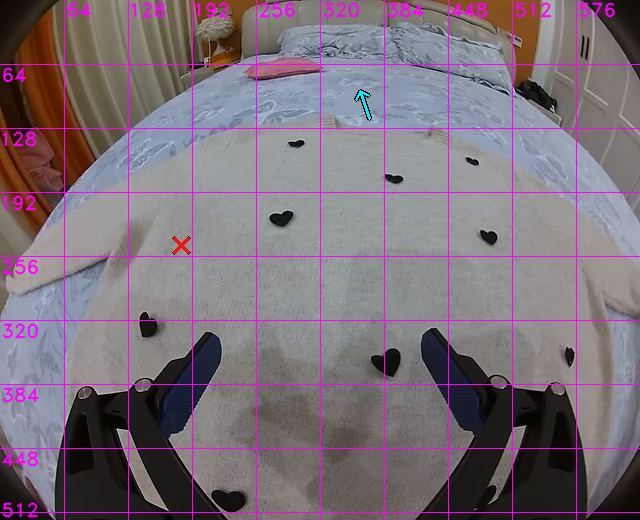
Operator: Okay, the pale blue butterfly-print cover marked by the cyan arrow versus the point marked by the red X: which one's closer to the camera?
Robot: the point marked by the red X
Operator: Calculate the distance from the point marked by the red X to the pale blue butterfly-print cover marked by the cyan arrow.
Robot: 51.2 cm
